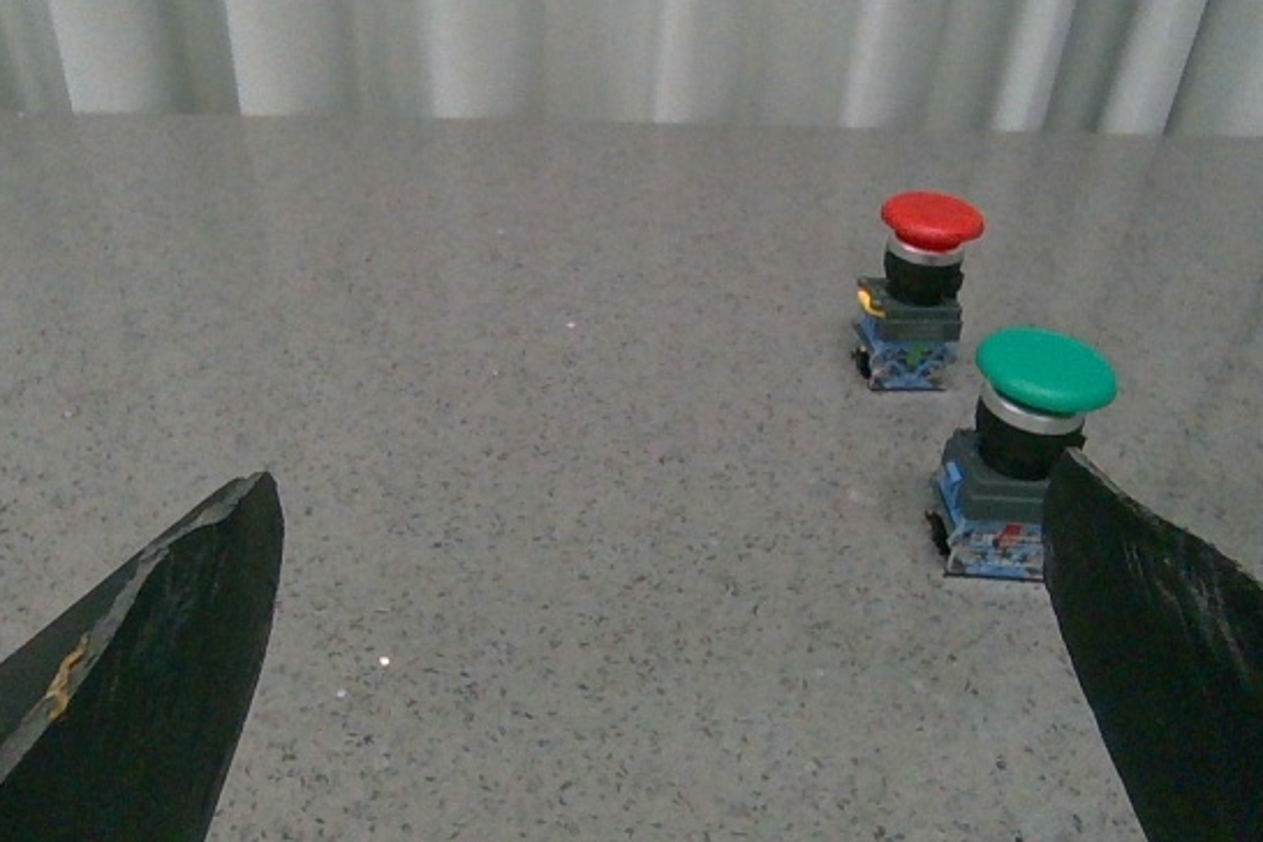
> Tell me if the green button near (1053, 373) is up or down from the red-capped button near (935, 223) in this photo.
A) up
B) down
B) down
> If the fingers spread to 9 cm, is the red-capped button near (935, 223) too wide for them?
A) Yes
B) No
B) No
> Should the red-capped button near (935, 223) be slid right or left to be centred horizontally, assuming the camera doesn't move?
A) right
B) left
B) left
